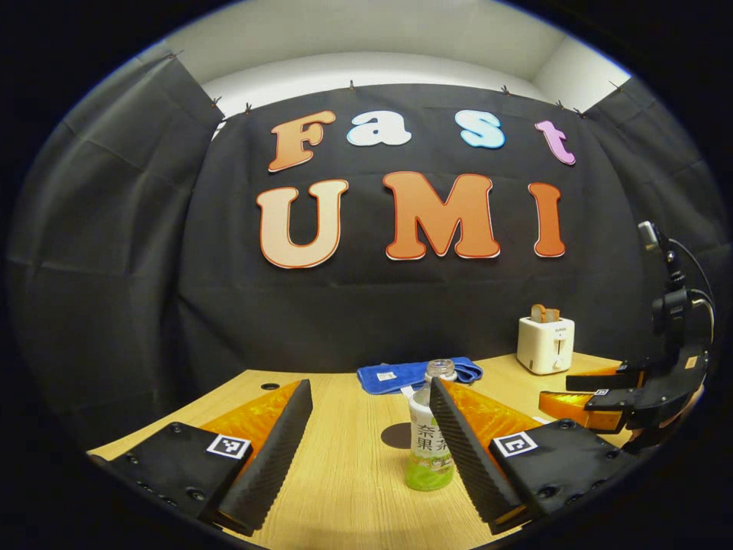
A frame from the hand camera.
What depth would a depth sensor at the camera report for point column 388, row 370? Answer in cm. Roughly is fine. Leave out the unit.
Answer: 66
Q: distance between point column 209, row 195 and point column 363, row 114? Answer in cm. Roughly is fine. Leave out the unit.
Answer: 65
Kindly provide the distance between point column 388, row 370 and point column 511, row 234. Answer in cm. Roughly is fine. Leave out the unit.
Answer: 64
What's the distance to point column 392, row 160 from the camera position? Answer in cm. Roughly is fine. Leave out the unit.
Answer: 70
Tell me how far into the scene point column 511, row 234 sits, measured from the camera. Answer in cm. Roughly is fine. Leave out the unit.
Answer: 71
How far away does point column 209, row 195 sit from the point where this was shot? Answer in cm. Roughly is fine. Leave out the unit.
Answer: 71
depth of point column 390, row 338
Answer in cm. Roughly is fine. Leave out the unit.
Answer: 70
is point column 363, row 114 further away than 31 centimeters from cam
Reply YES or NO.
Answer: YES
